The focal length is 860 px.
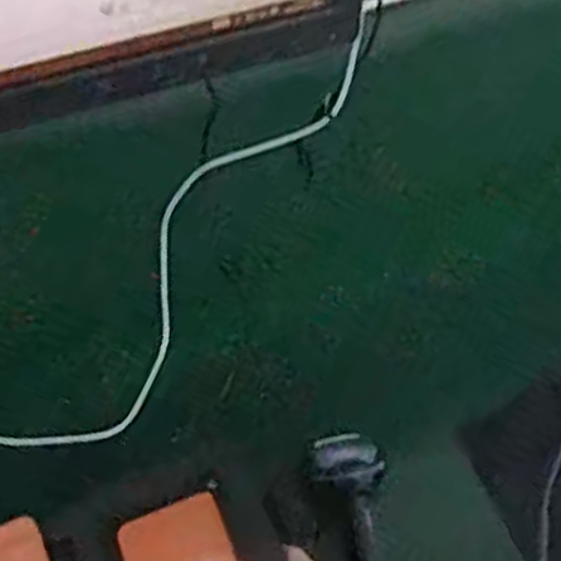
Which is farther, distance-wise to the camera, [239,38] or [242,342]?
[242,342]

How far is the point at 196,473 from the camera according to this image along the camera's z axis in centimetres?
67.2

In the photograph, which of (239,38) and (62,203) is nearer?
(239,38)

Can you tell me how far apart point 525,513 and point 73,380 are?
0.394 metres

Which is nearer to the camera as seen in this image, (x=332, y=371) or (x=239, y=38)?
(x=239, y=38)

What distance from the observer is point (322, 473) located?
2.328ft

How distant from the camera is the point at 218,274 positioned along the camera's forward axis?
26.53 inches

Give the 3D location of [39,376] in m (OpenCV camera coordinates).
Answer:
(-0.171, 0.069, 0.622)

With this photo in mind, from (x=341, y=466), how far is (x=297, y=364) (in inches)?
3.64

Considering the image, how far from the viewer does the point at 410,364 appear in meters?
0.748

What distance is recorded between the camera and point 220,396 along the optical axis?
0.682 m

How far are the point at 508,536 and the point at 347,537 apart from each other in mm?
144

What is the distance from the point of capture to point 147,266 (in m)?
0.618

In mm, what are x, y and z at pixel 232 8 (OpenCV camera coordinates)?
(-23, -132, 422)

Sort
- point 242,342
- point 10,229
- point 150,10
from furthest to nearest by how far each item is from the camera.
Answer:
point 242,342
point 10,229
point 150,10

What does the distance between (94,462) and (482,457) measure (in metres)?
0.331

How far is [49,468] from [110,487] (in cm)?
4.7

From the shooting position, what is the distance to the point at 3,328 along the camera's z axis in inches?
24.35

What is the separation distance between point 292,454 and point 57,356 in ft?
0.684

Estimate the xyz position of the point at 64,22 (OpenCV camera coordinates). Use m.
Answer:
(-0.098, -0.118, 0.401)

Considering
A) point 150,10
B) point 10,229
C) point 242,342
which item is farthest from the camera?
point 242,342

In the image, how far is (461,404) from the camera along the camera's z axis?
75.4 centimetres

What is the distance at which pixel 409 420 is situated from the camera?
75.2cm
